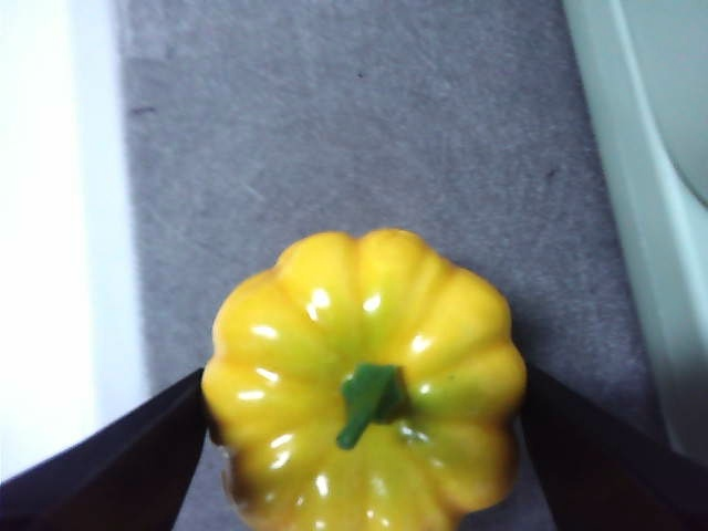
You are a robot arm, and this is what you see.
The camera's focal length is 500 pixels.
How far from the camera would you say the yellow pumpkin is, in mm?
95
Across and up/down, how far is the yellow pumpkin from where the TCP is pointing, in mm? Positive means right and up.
0, 18
